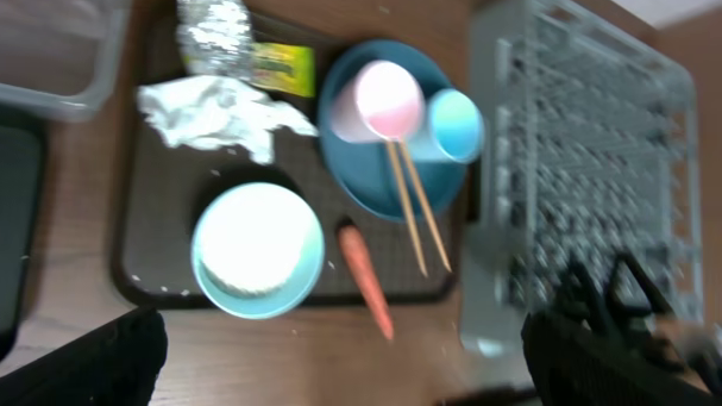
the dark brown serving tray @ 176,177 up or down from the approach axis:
Down
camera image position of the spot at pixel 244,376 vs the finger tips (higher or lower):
Lower
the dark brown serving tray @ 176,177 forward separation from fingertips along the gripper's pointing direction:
25.7 cm
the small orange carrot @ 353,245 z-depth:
41.8 cm
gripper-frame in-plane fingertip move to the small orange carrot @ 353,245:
Right by 1.0 cm, down by 16.3 cm
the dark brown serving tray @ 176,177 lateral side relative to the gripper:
Left
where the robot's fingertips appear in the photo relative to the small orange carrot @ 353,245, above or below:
Below
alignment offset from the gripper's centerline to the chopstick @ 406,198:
Right by 6.8 cm, down by 12.3 cm
